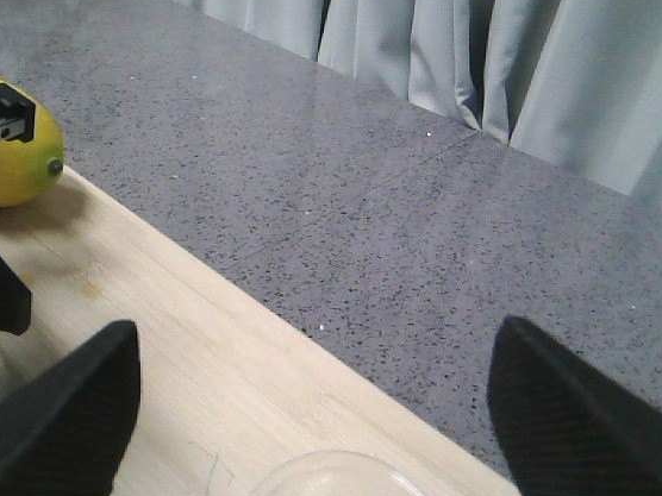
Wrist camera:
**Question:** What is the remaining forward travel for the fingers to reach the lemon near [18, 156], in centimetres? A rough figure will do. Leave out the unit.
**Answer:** 16

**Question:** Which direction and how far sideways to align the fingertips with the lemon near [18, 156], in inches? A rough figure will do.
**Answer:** 5 left

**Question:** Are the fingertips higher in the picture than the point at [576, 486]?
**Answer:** yes

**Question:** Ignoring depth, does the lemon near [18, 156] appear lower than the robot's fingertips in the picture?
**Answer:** no

